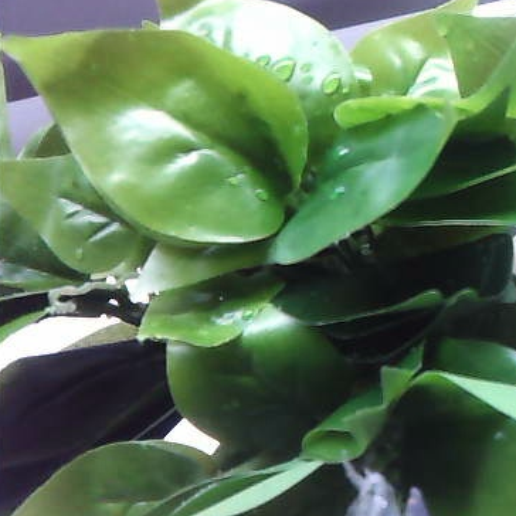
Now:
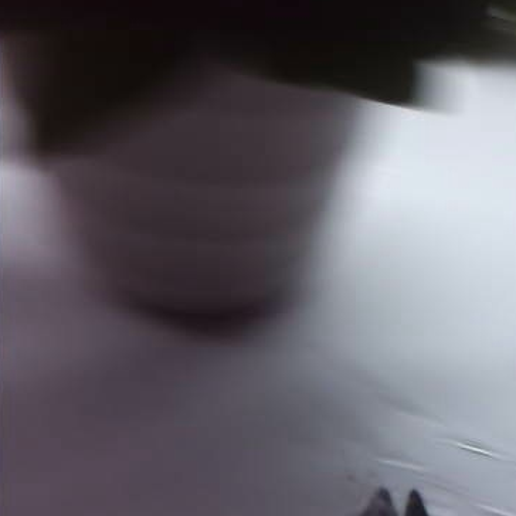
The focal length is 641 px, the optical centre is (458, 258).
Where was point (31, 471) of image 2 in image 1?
out of view
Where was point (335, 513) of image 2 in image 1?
out of view
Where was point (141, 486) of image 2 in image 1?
out of view
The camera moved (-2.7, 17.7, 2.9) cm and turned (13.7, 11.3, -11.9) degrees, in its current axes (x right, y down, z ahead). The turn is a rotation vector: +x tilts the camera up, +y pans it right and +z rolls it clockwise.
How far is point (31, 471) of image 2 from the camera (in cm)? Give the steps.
Match in image 1: out of view, so can't triangulate
Depth ≈ 20.5 cm
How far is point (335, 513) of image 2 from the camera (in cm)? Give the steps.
Match in image 1: out of view, so can't triangulate
Depth ≈ 22.4 cm
